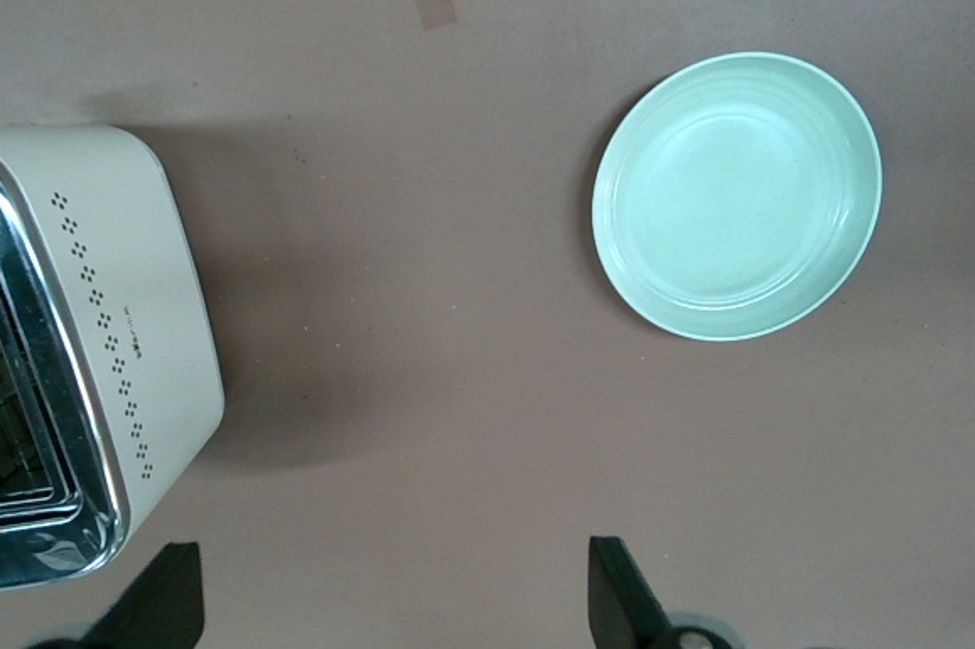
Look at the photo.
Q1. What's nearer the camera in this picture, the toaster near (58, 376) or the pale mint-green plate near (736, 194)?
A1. The toaster, by the look of it.

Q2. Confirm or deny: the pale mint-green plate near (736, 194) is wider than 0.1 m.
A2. Yep.

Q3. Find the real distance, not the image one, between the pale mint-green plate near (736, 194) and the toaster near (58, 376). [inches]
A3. Looks like 17.4 in.

